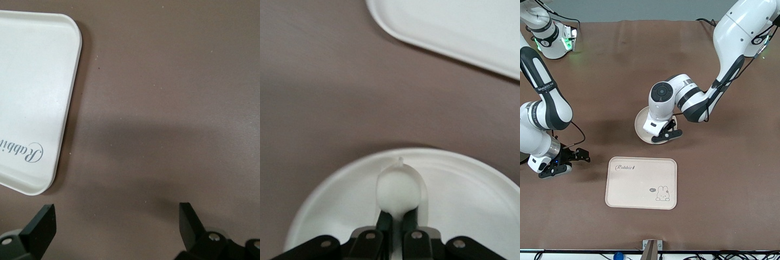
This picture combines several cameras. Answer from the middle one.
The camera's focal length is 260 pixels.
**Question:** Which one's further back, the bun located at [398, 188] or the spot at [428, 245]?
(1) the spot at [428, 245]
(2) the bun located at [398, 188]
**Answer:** (2)

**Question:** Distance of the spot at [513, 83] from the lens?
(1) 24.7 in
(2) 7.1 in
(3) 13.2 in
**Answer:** (2)

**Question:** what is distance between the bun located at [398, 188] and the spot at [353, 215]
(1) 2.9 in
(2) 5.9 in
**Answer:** (1)

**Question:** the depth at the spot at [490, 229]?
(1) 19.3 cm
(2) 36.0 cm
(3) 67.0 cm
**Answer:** (1)

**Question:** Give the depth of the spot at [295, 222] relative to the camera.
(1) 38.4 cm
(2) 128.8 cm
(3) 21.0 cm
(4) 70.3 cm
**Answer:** (3)

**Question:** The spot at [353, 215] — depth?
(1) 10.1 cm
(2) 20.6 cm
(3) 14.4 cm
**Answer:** (2)

